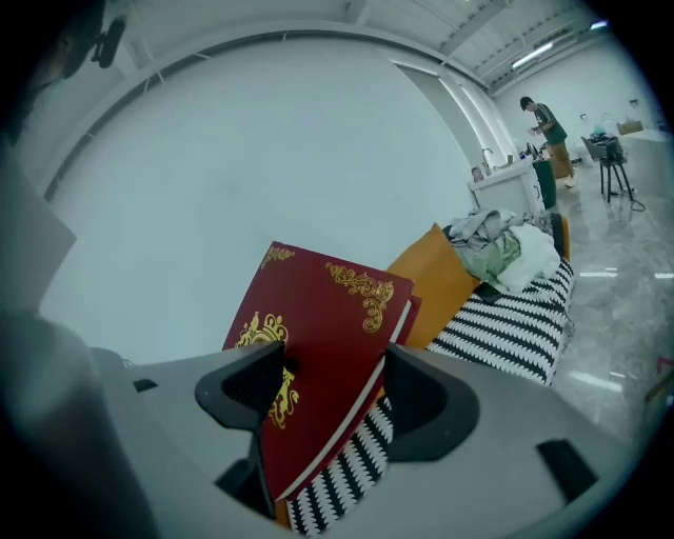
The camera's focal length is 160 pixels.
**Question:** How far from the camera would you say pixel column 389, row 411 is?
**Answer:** ~0.397 meters

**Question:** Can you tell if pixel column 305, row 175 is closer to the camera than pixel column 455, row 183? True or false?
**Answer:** true

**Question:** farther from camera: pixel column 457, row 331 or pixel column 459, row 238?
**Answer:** pixel column 459, row 238

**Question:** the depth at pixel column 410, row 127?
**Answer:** ~0.852 meters

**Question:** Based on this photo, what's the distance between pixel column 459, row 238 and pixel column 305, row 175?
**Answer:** ~0.843 meters

